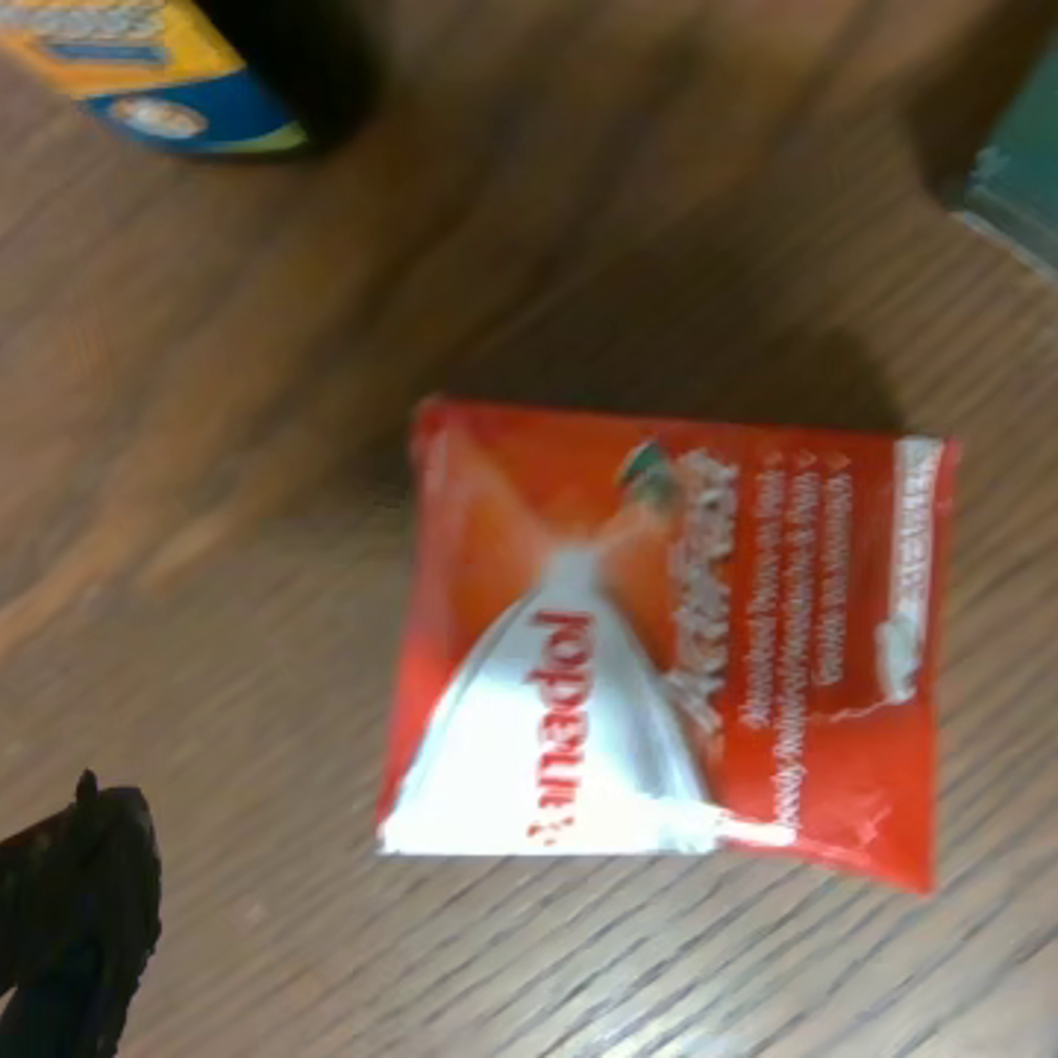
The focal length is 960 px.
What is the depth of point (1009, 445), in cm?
17.1
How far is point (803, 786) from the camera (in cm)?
13.8
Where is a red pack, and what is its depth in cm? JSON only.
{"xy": [671, 648], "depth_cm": 14.0}
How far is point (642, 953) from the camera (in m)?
0.17
